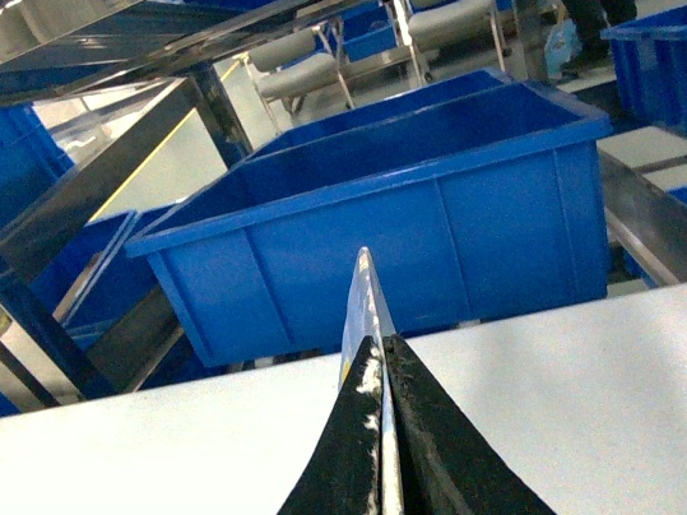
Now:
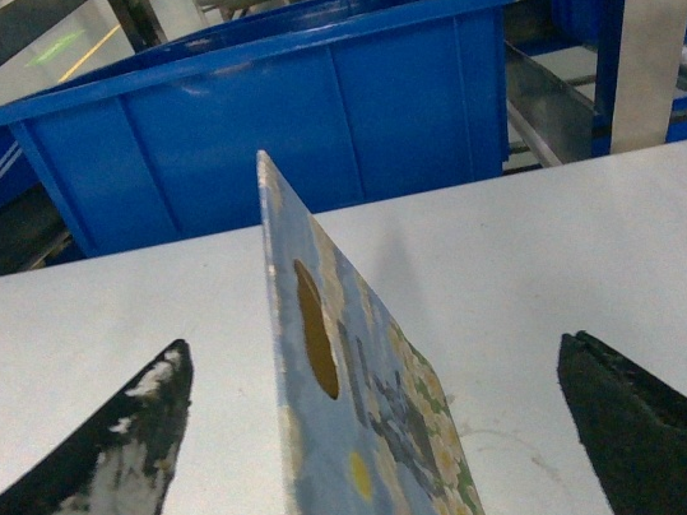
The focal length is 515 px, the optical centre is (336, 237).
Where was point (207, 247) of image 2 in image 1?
[330, 367]
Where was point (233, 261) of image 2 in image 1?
hidden
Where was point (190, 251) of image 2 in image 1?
[314, 371]
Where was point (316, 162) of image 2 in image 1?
[423, 278]
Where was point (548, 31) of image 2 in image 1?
[618, 115]
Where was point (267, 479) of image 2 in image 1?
out of view
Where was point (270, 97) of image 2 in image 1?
[381, 223]
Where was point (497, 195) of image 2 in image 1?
[613, 316]
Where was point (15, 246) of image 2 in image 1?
[132, 351]
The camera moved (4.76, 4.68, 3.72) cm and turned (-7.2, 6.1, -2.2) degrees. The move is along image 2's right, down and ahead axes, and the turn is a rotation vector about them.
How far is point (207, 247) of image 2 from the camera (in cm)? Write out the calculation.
In image 1: (330, 367)
Lens distortion: small
Without the rotation = (330, 367) rotated by (7.2, -6.1, 2.2) degrees = (272, 299)
Parallax in x = 272 - 207 = 65 px
Pixels from centre = 272 - 336 = -64 px
Depth = (focal length * move right - pixels from centre * move ahead) / parallax = (515 * 4.76 - (-64) * 3.72) / 65 = (2451.4 - (-238.08)) / 65 = 2689.48 / 65 = 41.4 cm
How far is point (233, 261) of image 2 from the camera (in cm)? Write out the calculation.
In image 1: hidden, so can't triangulate
Estimated depth ~ 39.3 cm
